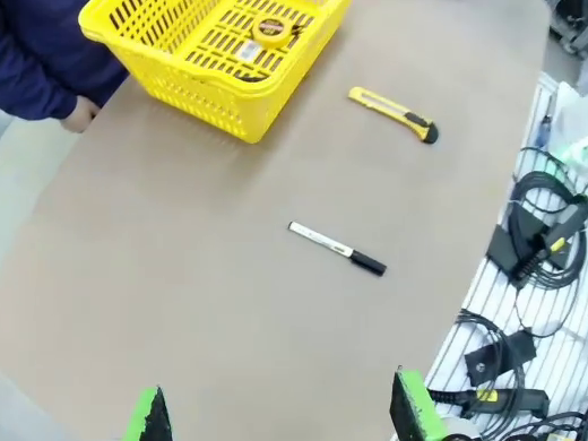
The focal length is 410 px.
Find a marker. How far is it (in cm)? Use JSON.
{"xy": [360, 259], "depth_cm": 50.9}
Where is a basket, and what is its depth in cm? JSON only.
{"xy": [187, 44], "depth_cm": 57.3}
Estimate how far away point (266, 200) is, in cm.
53.6
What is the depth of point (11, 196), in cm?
151.9
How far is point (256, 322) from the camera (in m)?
0.51
